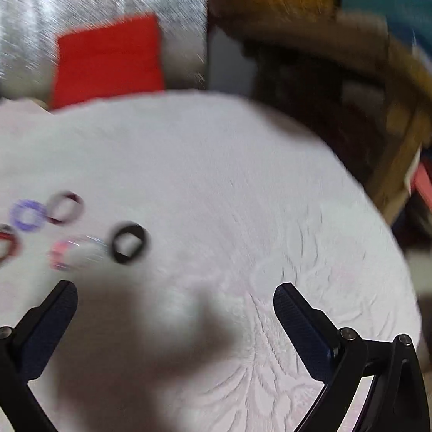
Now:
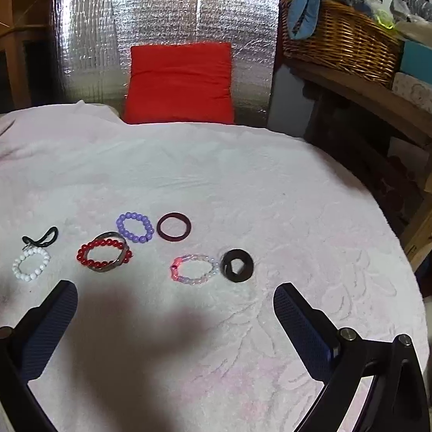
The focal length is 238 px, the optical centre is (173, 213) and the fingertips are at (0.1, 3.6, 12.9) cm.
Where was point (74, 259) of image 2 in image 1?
out of view
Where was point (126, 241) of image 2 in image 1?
[16, 232]
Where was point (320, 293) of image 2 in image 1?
[248, 268]
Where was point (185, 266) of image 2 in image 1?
[69, 251]
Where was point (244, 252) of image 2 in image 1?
[136, 225]
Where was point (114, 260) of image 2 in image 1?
[2, 254]
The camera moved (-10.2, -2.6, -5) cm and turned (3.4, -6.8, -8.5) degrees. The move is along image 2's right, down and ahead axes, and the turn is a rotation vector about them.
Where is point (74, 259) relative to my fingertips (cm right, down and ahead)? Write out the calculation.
Match in image 1: out of view, so can't triangulate
Depth ≈ 30.0 cm
Right of the camera ≈ -13.5 cm
Down from the camera ≈ 6.3 cm
Offset = (right, down, depth) - fingertips = (-13.5, 6.3, 30.0) - (0.1, 3.6, 12.9) = (-13.6, 2.7, 17.1) cm
Would the fingertips close on that exact spot? no
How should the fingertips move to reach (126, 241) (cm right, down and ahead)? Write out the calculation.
Match in image 1: (16, 232)
Lens distortion: too large to triangulate
Depth ≈ 32.1 cm
Right of the camera ≈ -6.5 cm
Down from the camera ≈ 3.9 cm
Offset = (right, down, depth) - fingertips = (-6.5, 3.9, 32.1) - (0.1, 3.6, 12.9) = (-6.6, 0.3, 19.2) cm
Would the fingertips close on that exact spot? no
